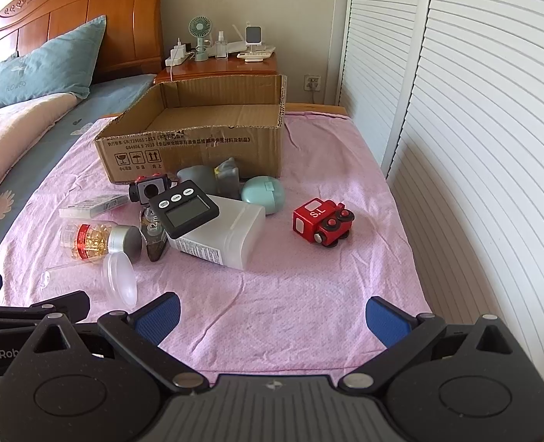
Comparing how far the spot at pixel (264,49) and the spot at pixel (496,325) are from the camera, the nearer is the spot at pixel (496,325).
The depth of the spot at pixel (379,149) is 91.3 cm.
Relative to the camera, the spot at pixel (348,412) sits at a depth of 4.5 cm.
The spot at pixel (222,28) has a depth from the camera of 114.1 cm.
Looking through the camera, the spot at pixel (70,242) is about 25.1 cm away.
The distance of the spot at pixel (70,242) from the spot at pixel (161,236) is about 10.4 cm.
